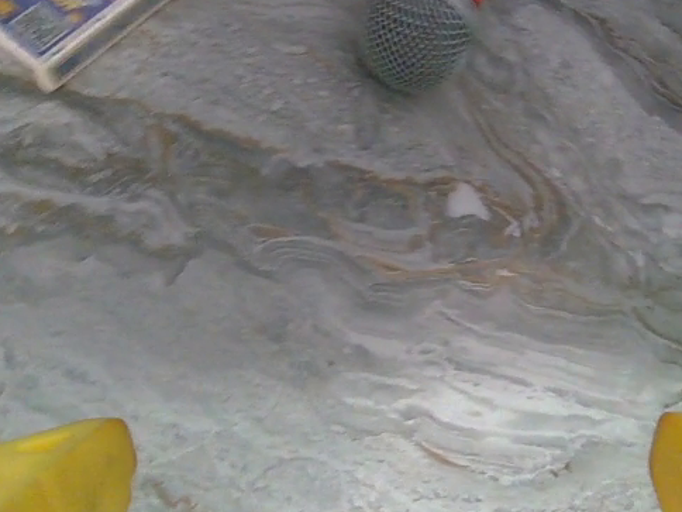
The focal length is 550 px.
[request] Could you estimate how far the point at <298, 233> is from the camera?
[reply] 230 mm
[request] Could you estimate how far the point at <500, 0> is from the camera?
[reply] 289 mm
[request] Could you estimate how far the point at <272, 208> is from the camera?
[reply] 229 mm
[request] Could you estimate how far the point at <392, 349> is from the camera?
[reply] 231 mm
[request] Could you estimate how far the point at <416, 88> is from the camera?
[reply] 238 mm
